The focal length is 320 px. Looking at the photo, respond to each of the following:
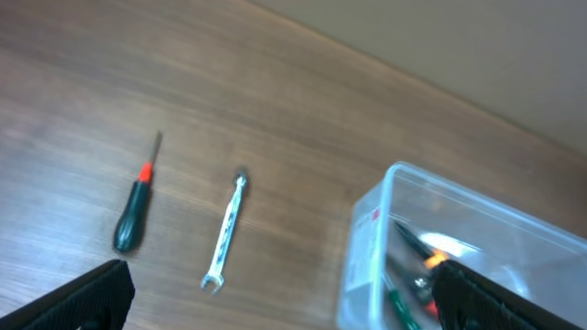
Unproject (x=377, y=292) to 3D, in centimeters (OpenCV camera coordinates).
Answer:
(7.4, 11.4, 28.8)

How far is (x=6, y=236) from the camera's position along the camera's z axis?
29.0 centimetres

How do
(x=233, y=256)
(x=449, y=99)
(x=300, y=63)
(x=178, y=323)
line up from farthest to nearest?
(x=449, y=99) > (x=300, y=63) > (x=233, y=256) > (x=178, y=323)

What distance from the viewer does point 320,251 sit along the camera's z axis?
0.390 meters

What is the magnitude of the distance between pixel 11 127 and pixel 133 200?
157 millimetres

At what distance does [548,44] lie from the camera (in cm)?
49.6

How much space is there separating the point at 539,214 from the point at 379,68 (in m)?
0.371

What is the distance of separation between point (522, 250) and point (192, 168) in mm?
450

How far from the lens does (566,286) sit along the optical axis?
422mm

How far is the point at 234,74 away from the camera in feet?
1.533

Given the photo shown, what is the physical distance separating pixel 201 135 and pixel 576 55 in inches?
22.79

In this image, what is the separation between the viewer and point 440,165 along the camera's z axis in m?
0.526

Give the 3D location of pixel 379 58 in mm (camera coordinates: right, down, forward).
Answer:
(159, -196, 592)

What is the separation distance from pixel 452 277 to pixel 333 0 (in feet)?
1.713

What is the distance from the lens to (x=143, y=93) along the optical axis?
0.404 m

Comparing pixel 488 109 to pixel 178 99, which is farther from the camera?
pixel 488 109

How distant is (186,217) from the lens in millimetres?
354

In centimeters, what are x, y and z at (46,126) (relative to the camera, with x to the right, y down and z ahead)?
(-27.4, -4.2, 34.6)

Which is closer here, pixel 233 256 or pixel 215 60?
pixel 233 256

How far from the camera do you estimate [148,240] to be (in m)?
0.330

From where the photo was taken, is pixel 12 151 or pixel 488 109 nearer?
pixel 12 151

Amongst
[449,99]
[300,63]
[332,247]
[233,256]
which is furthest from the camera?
[449,99]

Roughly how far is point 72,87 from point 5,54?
83 mm
